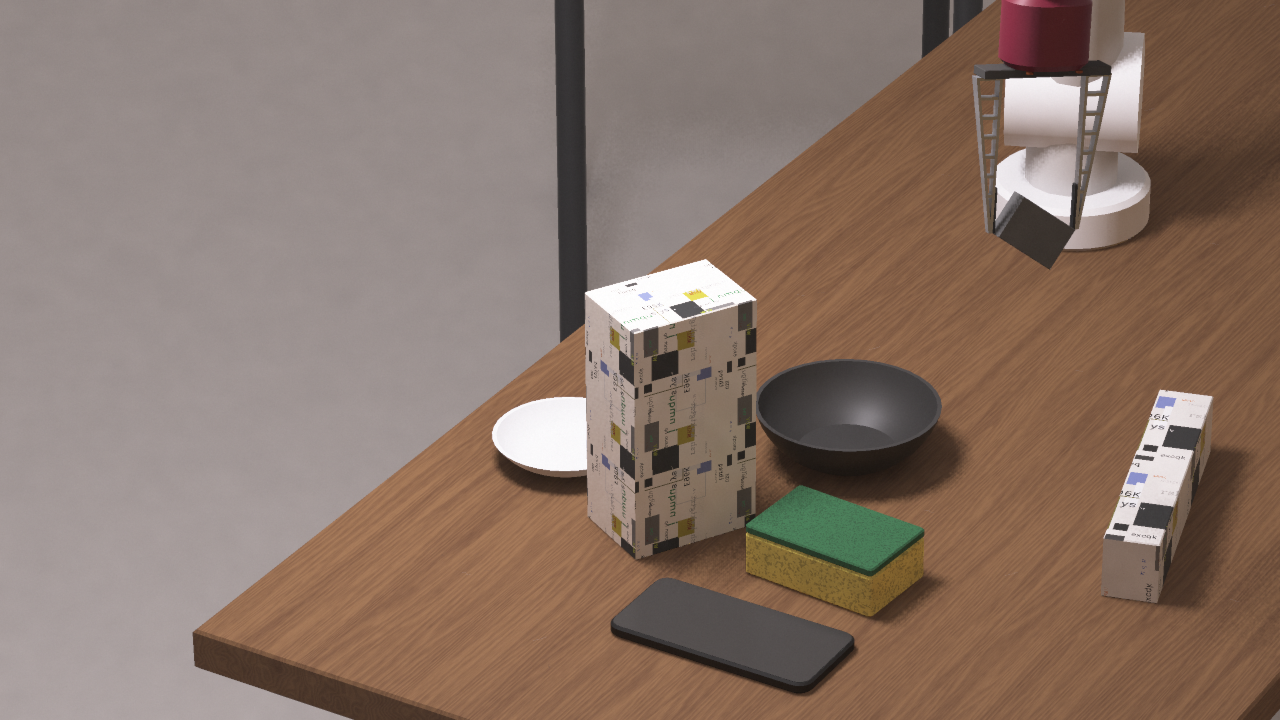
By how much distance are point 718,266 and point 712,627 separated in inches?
20.33

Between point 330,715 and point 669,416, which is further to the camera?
point 330,715

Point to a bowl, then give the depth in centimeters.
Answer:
(545,436), 334.4 centimeters

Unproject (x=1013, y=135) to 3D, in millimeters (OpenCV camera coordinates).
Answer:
(277, -166, 3568)

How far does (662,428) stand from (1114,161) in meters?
0.581

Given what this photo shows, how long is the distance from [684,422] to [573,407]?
0.648 feet

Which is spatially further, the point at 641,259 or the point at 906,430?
the point at 641,259

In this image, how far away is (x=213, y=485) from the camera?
15.042 ft

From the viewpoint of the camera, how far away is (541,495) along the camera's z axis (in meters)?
3.281

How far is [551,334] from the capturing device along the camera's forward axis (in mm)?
4843

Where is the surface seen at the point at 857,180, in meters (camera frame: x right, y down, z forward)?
(0.167, -0.138, 3.695)

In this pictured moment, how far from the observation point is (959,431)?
3.355 m

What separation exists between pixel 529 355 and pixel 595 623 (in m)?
1.679

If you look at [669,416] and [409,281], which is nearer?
[669,416]

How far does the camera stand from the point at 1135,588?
315.3 centimetres

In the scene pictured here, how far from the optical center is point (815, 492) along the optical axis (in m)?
3.208

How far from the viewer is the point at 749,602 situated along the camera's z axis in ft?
10.312

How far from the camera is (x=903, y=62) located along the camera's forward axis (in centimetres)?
539.5

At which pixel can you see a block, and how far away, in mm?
(1032, 230), 3079 mm
